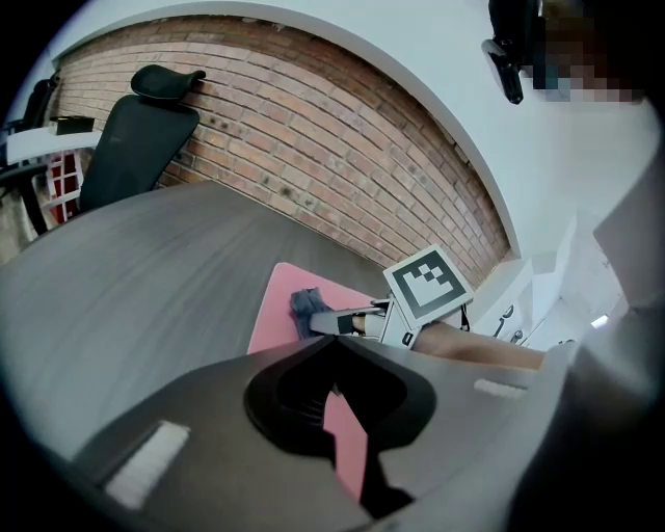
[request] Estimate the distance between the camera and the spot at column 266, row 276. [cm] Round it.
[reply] 27
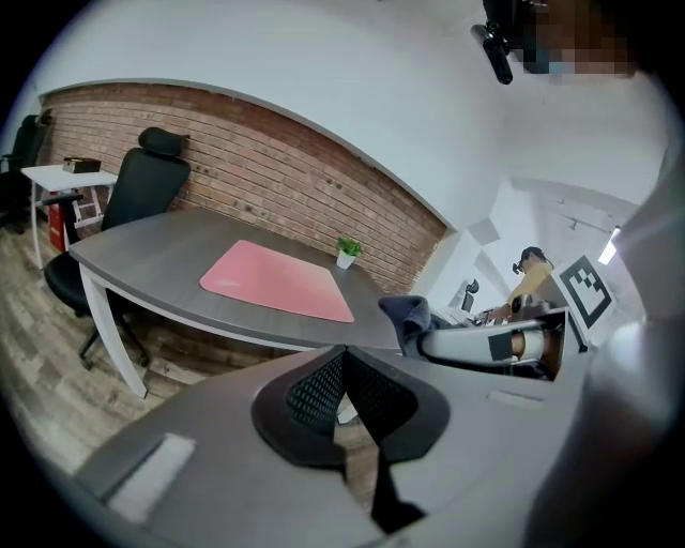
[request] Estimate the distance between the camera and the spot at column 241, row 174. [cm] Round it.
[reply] 77
